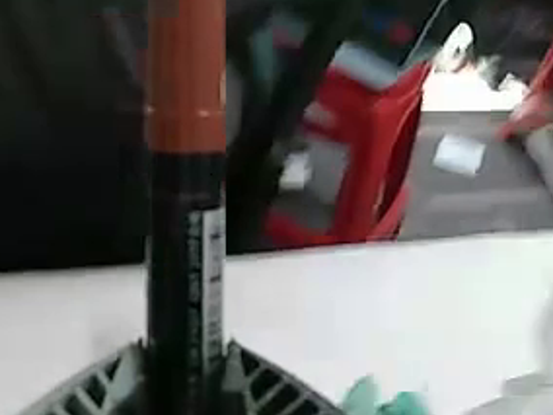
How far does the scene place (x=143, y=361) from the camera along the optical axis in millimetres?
126

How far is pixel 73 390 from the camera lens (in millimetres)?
114

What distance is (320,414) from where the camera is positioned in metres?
0.114

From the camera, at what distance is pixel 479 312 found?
55.6 centimetres

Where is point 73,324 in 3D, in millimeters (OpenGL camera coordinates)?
(-122, -70, -519)

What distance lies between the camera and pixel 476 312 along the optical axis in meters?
0.556

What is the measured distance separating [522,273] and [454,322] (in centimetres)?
6.7

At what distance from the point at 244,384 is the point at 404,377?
0.411 m

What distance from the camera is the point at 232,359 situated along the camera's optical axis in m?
0.127

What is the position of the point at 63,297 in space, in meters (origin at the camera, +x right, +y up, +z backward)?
(-0.131, -0.055, -0.533)

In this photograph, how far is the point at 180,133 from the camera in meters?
0.121

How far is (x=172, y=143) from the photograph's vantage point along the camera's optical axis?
121 millimetres

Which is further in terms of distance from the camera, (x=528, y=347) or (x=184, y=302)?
(x=528, y=347)

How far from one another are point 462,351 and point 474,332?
1.8 cm

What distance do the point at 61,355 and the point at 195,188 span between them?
16.00 inches

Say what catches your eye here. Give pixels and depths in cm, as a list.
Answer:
- orange-capped marker (182, 156): 12.1 cm

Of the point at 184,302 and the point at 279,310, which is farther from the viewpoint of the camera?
the point at 279,310
